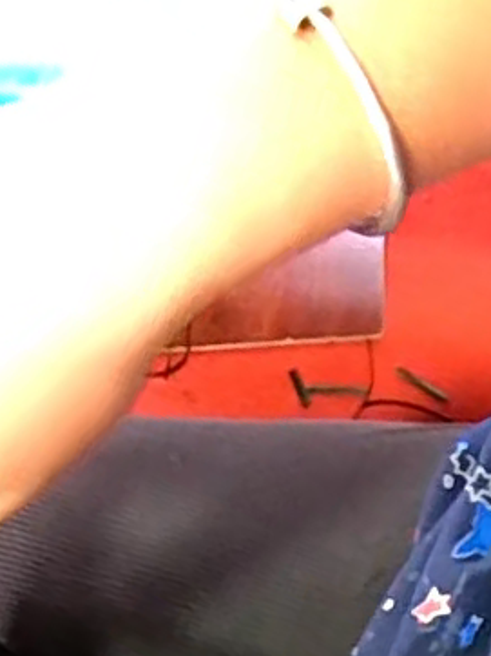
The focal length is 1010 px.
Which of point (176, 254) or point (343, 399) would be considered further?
point (343, 399)

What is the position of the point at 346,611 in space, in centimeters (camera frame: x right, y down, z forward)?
(4.0, 11.0, 39.5)

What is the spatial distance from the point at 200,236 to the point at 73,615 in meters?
0.27

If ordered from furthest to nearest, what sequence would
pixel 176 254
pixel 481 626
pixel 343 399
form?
pixel 343 399, pixel 481 626, pixel 176 254

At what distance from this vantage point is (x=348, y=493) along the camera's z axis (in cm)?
41.8

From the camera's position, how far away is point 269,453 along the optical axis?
443mm

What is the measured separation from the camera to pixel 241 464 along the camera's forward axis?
435 millimetres

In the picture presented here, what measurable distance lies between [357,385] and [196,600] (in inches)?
25.99

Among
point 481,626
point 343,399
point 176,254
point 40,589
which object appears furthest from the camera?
point 343,399

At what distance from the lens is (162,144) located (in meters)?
0.20

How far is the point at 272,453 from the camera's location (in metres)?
0.44

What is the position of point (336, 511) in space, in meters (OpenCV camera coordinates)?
(0.037, 0.074, 0.410)

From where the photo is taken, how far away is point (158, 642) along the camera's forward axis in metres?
0.41

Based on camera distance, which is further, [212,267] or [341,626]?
[341,626]

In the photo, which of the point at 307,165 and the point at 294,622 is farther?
the point at 294,622

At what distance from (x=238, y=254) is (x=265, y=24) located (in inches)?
1.84

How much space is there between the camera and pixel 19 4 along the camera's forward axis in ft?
2.37

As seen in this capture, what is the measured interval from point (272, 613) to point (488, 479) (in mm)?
99

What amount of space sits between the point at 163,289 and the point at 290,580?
0.23m

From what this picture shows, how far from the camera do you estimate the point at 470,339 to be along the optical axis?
1053mm

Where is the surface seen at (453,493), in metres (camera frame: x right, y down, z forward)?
(0.084, 0.067, 0.406)

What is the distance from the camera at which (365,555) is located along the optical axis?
0.40m

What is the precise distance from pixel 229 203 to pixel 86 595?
0.865ft
